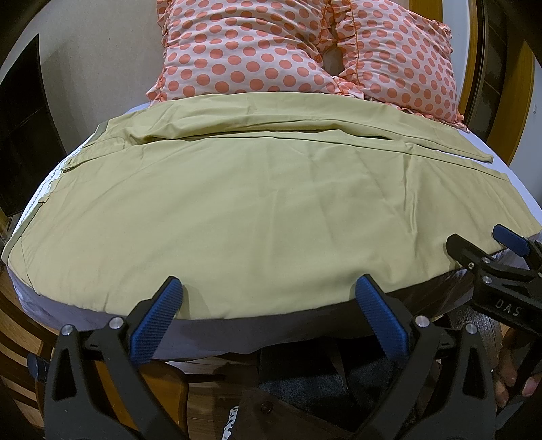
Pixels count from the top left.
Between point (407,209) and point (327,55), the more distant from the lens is point (327,55).
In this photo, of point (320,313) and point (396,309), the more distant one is point (320,313).
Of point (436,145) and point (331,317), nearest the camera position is point (331,317).
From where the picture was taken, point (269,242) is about 13.2 centimeters away.
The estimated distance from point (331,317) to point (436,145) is 34.3 centimeters.
